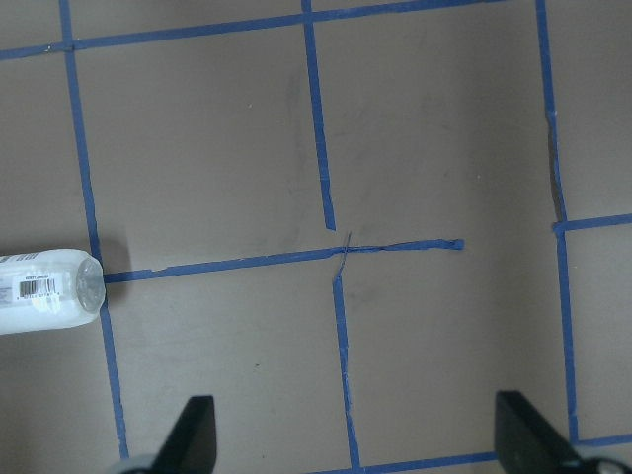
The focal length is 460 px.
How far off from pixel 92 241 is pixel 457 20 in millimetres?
433

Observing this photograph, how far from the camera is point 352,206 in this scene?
47.1cm

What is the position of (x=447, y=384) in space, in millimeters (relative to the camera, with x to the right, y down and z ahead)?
(138, 155, 487)

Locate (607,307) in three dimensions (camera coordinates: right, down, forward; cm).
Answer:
(30.6, 7.3, 48.2)

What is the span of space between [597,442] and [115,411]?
1.703 ft

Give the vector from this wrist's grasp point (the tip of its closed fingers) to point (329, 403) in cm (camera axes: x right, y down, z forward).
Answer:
(0.0, 11.7, 32.6)

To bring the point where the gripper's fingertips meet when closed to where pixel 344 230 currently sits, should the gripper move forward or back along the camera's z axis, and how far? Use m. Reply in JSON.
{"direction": "forward", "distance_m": 0.312}

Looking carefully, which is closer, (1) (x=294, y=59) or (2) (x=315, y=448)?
(1) (x=294, y=59)

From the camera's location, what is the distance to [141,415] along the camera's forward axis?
484mm

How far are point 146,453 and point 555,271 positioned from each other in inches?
18.62

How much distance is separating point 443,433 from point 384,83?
37.2 cm

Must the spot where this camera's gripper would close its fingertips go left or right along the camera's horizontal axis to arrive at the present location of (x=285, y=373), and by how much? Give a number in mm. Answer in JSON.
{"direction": "left", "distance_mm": 45}

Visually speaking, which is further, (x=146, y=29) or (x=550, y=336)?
(x=550, y=336)

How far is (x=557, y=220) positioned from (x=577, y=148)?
76 mm

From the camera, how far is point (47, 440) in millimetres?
485

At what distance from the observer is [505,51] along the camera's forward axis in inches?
18.16

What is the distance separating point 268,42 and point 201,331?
0.301 meters

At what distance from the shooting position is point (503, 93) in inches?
18.29

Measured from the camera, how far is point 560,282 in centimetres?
48.0

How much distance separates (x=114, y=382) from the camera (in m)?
0.481

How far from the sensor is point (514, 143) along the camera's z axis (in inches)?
18.43

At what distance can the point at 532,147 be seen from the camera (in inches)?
18.45

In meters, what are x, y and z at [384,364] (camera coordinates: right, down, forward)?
(0.071, 0.133, 0.484)

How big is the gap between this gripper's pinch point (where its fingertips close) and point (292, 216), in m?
0.323
